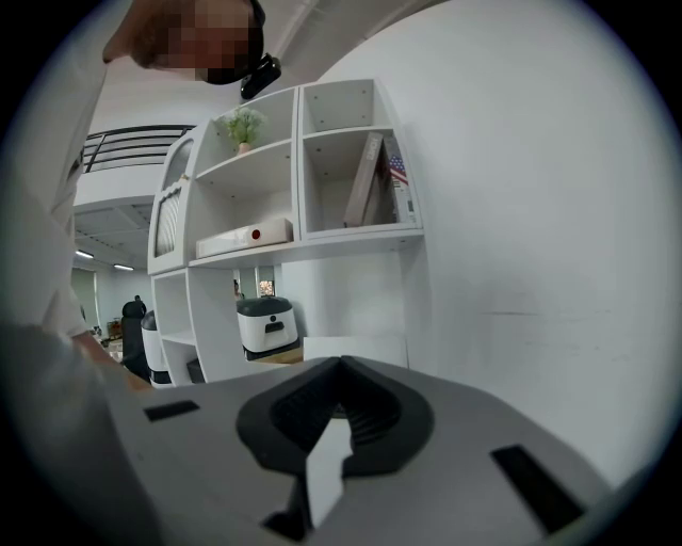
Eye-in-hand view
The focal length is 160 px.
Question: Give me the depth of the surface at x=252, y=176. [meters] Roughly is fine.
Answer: about 0.49 meters

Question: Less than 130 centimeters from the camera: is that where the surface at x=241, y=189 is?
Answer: yes

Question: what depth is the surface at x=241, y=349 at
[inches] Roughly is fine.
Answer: about 24 inches

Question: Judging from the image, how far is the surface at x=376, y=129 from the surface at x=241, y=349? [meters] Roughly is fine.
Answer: about 0.93 meters

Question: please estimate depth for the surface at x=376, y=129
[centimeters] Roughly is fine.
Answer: about 35 centimeters

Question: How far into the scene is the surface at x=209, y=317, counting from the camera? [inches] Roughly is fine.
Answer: about 18 inches

